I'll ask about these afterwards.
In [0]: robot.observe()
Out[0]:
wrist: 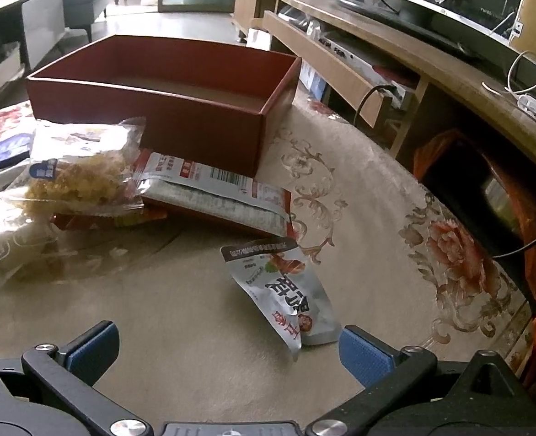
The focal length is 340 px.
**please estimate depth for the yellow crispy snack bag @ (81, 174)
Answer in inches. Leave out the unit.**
7.9

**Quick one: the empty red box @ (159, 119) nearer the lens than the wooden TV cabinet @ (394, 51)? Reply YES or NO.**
YES

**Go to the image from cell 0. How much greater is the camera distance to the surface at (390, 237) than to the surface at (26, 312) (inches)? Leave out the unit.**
4.4

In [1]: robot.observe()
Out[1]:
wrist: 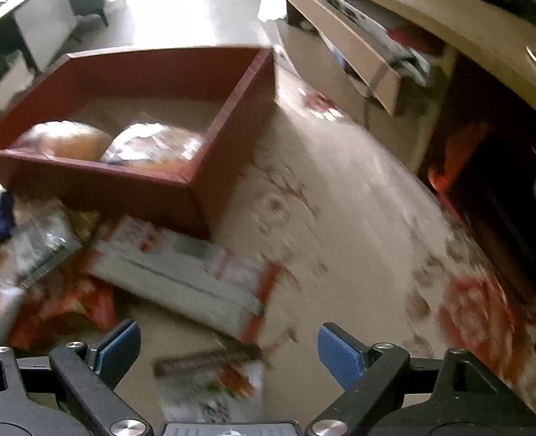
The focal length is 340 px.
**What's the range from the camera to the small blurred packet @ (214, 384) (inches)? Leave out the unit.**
7.1

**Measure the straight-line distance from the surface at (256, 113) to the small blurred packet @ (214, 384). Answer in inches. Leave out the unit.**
8.5

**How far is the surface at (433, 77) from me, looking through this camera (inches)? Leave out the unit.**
12.8

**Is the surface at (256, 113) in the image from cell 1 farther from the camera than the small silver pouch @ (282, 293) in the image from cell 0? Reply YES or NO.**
YES

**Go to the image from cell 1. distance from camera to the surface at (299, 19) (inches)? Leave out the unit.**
33.3

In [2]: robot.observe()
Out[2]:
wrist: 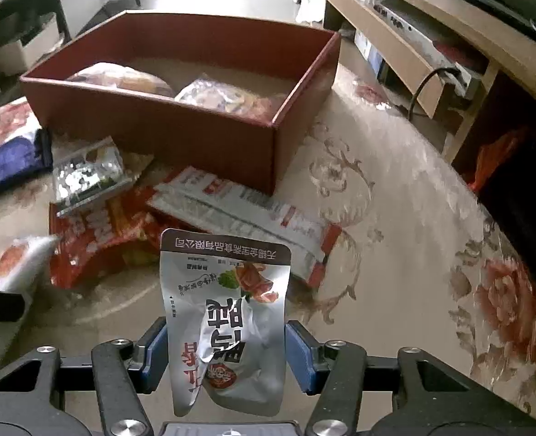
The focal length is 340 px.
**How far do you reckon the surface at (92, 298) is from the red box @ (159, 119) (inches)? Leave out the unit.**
5.3

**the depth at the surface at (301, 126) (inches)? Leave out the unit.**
10.5

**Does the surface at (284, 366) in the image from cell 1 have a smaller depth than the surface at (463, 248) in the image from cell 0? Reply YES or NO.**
YES

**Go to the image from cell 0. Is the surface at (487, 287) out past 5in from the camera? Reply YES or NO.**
YES

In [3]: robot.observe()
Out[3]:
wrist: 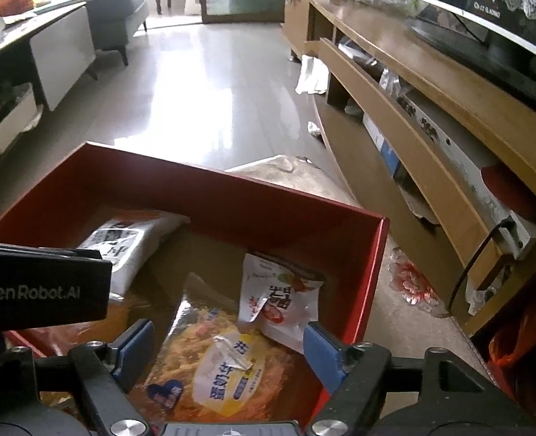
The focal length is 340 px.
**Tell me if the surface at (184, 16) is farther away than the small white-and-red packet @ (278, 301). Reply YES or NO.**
YES

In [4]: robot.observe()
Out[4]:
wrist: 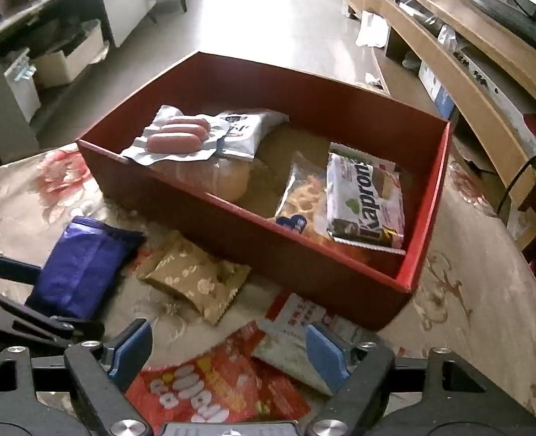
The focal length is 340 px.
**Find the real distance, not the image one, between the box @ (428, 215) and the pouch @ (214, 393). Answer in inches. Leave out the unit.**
6.9

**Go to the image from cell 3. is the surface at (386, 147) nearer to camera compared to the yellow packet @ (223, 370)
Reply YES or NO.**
NO

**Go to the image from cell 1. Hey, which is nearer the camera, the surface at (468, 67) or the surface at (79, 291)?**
surface at (79, 291)

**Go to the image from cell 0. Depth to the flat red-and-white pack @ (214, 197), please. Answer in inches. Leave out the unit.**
9.9

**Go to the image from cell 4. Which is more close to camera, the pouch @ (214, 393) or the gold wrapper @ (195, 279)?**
pouch

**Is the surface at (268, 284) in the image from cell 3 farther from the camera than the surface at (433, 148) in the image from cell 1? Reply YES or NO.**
NO

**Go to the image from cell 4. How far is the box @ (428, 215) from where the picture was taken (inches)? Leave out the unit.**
8.0

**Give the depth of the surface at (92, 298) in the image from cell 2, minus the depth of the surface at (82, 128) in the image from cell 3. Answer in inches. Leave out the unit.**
-31.4

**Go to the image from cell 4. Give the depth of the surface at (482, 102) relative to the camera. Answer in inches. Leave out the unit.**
15.1

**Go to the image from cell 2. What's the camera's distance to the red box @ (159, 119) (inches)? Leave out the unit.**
9.2

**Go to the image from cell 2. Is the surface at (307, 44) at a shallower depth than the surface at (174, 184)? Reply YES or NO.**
NO

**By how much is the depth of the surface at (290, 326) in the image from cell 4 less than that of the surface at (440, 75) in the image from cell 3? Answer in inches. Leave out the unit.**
6.1

